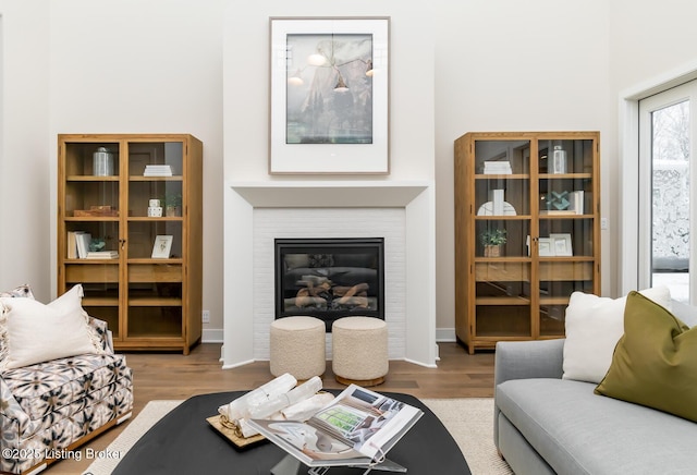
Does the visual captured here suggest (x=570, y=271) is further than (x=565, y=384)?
Yes

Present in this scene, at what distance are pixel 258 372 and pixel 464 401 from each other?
1.54 m

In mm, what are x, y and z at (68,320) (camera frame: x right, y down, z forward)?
(-1475, 438, 2266)

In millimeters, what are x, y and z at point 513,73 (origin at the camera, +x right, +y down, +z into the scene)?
(1559, -1549, 4070)

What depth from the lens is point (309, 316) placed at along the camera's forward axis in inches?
139

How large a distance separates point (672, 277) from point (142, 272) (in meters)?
4.33

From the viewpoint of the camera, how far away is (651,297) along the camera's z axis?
1853 millimetres

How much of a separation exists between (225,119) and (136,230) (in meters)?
1.26

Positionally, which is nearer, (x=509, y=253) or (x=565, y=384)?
(x=565, y=384)

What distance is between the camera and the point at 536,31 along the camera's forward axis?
406 centimetres

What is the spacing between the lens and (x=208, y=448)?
1.42m

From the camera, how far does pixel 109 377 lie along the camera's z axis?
230cm

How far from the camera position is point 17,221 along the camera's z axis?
355 cm

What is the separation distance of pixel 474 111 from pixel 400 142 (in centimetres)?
107

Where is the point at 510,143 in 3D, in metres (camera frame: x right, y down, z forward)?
(1.40, -0.81, 3.72)

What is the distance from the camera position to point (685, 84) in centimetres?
315

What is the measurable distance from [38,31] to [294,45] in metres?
2.36

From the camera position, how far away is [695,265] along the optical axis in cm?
307

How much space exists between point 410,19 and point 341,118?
96 centimetres

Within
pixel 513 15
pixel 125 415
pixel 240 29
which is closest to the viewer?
pixel 125 415

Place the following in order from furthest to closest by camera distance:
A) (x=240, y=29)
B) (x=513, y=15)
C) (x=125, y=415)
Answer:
(x=513, y=15)
(x=240, y=29)
(x=125, y=415)

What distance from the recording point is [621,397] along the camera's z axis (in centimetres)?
165
